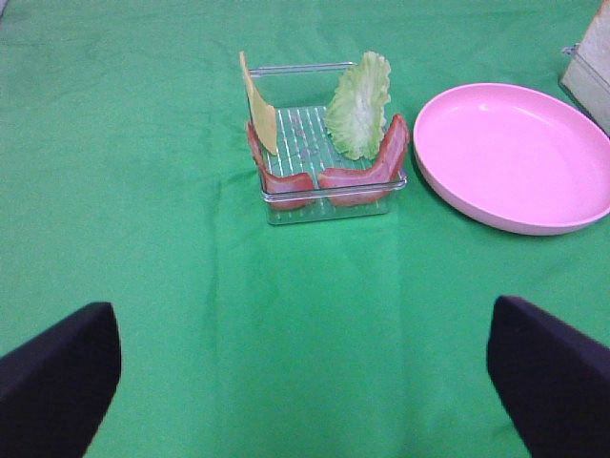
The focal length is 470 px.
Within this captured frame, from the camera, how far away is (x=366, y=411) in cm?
34.6

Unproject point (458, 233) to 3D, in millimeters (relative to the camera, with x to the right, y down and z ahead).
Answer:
(149, 24, 453)

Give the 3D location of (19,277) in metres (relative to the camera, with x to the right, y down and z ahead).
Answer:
(-0.239, 0.058, 0.400)

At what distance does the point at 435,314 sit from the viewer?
1.306ft

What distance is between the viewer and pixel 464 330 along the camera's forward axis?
39.0cm

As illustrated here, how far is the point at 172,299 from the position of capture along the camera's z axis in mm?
395

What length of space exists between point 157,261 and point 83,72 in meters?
0.303

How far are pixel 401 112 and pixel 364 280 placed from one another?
0.241 metres

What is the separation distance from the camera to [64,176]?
1.555 ft

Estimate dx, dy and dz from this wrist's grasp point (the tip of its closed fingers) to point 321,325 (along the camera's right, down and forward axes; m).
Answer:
(0.015, 0.065, 0.266)

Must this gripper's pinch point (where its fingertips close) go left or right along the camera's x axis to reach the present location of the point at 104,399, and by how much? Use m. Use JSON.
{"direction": "left", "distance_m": 0.047}

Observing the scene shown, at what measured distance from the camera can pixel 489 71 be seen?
626 millimetres

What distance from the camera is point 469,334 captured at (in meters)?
0.388

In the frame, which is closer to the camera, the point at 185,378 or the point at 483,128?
the point at 185,378

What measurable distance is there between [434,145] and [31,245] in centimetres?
40.9

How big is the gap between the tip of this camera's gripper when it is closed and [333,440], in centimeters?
25.1

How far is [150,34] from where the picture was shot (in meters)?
0.640

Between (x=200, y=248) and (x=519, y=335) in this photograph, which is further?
(x=200, y=248)

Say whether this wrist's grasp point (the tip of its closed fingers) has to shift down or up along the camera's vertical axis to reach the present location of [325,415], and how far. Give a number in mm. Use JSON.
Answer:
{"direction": "down", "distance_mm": 118}

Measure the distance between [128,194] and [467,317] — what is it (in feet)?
1.094

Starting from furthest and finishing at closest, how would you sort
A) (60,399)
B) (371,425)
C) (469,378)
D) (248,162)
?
(248,162), (469,378), (371,425), (60,399)

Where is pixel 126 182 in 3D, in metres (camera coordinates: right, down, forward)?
(-0.177, -0.025, 0.473)

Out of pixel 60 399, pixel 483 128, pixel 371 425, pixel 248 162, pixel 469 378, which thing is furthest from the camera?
pixel 483 128

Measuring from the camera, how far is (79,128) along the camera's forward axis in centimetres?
51.8

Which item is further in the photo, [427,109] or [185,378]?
[427,109]

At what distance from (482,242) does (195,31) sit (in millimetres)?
469

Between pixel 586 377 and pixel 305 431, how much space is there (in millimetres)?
286
